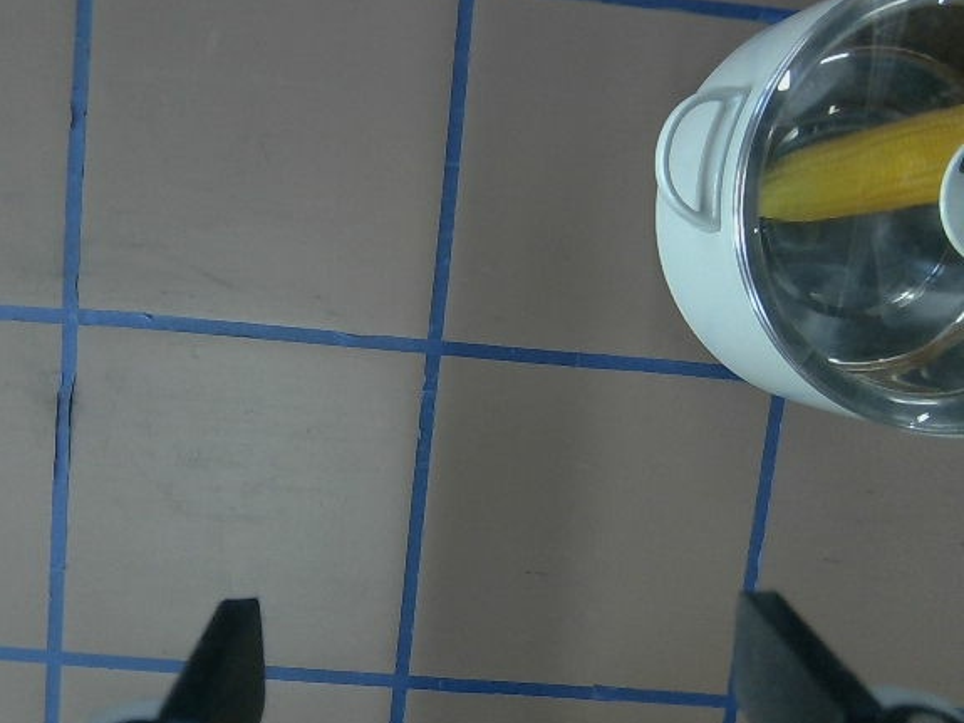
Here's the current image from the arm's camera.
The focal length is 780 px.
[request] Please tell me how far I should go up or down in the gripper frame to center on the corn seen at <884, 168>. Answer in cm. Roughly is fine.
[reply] up 12 cm
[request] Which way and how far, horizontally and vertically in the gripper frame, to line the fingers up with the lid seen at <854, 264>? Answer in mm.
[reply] right 252 mm, up 67 mm
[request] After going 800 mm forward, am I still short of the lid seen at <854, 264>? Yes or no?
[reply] no
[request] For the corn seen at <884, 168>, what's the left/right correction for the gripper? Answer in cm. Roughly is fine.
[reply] right 24 cm
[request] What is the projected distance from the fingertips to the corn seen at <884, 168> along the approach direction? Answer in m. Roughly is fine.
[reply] about 0.28 m
